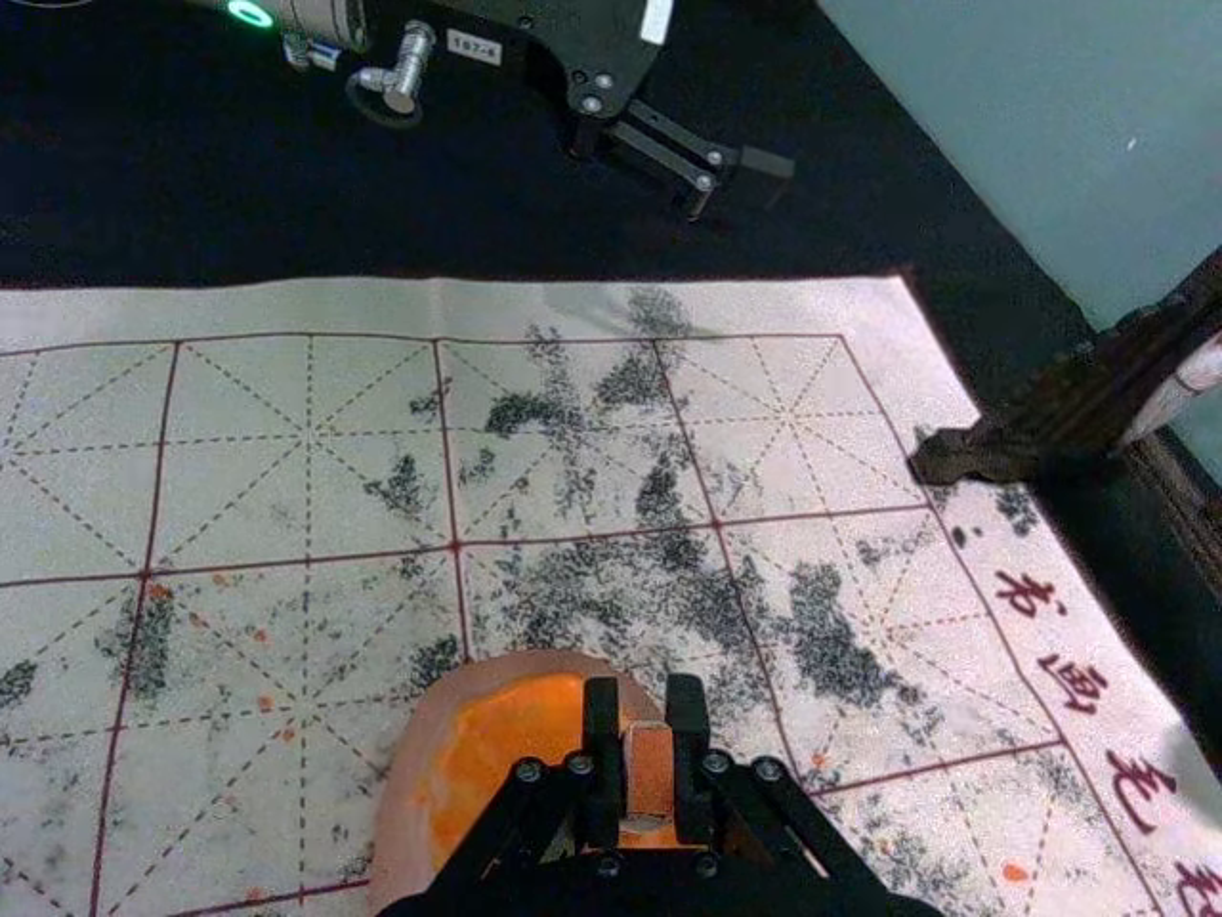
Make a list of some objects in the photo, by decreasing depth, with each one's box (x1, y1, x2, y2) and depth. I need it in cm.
white calligraphy grid mat: [0, 281, 1222, 915], 24.5 cm
orange paint dish: [369, 651, 661, 915], 21.2 cm

